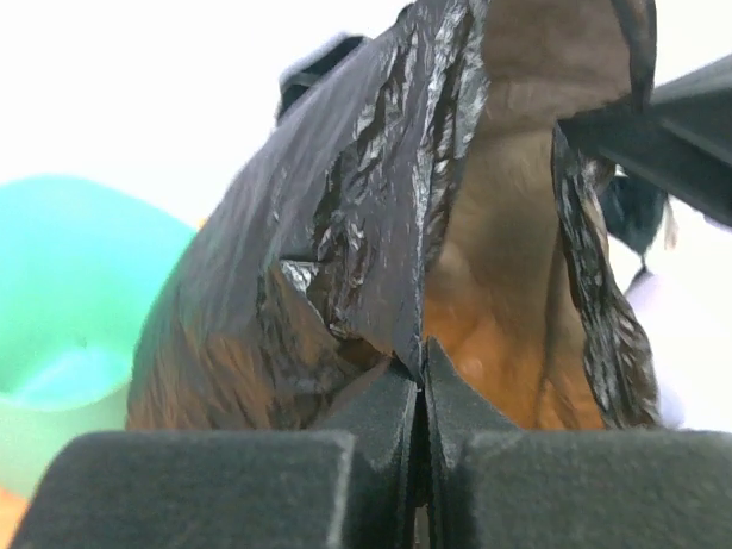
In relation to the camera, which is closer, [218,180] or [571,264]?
[571,264]

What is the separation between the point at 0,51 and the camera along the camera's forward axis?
59.6 cm

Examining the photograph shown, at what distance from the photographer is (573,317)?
0.207 metres

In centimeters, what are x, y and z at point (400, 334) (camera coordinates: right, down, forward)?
(0.8, 1.3, 10.8)

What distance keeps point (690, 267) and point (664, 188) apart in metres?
0.692

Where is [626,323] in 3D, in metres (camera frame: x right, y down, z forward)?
(0.109, 0.020, 0.204)

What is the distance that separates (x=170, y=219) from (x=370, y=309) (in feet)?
1.401

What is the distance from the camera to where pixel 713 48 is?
679 mm

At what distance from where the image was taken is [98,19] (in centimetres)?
62.0

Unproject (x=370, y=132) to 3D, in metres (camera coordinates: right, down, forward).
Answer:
(0.001, -0.034, 0.124)

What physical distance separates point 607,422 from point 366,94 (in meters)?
0.165

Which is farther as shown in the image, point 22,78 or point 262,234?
point 22,78

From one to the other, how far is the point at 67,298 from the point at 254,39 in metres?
0.417

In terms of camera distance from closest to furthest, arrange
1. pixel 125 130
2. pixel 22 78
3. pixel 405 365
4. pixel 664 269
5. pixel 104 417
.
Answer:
1. pixel 405 365
2. pixel 104 417
3. pixel 22 78
4. pixel 125 130
5. pixel 664 269

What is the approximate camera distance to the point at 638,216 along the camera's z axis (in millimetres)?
734

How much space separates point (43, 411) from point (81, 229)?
0.762 ft

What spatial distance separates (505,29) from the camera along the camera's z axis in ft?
0.552

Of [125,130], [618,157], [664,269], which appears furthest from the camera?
[664,269]

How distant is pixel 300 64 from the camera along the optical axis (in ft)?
2.639

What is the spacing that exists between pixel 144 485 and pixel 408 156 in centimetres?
9.3

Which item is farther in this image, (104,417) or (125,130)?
(125,130)

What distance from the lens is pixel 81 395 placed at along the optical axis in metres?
0.620

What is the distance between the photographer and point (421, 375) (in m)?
0.109
